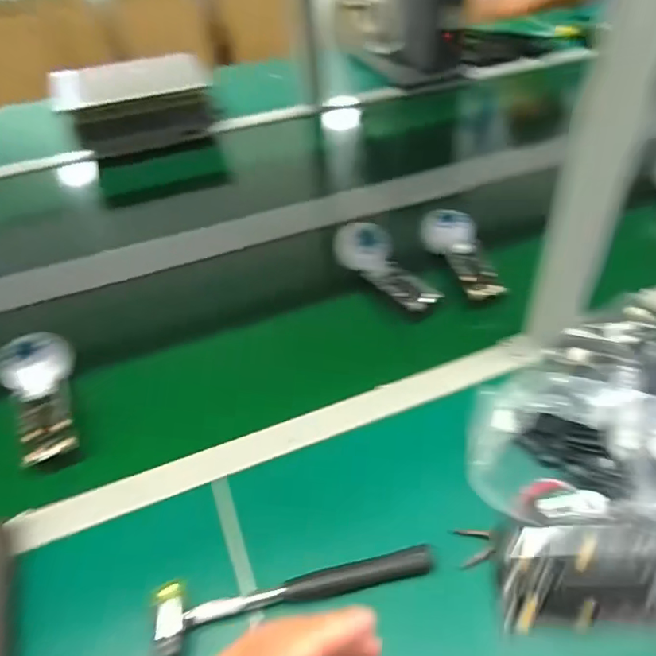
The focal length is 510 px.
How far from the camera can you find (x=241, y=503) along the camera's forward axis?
1.669ft

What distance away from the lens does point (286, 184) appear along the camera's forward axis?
4.779ft

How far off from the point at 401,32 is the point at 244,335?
3.395 feet

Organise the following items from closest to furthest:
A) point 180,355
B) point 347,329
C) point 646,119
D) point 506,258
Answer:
point 180,355
point 347,329
point 506,258
point 646,119

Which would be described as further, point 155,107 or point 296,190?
point 296,190

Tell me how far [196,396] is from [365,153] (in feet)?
3.546

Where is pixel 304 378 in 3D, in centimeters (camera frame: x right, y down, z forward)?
(-2.8, 6.4, 63.6)

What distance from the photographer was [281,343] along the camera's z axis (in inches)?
24.61

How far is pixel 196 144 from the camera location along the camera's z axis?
1258mm

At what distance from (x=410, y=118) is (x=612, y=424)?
108.4 cm

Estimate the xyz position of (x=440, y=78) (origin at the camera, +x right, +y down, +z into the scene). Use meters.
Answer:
(0.270, -0.586, 1.260)

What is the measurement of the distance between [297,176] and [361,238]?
2.617 ft

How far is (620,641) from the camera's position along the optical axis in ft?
1.456

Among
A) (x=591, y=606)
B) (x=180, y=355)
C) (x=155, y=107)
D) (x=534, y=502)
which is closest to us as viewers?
(x=591, y=606)

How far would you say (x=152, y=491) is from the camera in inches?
20.60

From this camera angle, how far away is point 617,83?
4.439 feet

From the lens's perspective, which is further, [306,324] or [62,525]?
[306,324]

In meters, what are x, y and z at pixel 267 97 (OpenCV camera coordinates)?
(-0.134, -0.524, 1.255)

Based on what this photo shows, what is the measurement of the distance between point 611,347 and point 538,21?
128.8 centimetres

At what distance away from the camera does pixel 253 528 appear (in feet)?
1.613

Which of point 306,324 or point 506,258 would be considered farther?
point 506,258

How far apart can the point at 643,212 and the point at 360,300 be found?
0.560 m

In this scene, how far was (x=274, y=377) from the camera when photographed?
0.623m
